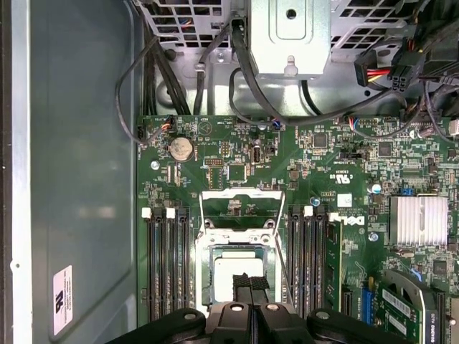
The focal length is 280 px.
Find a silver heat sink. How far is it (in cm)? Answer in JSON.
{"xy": [419, 218], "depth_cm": 24.3}
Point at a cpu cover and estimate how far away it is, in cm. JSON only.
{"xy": [240, 191], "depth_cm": 24.8}
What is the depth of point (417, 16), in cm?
17.4
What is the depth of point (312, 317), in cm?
10.4
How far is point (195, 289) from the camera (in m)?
0.253
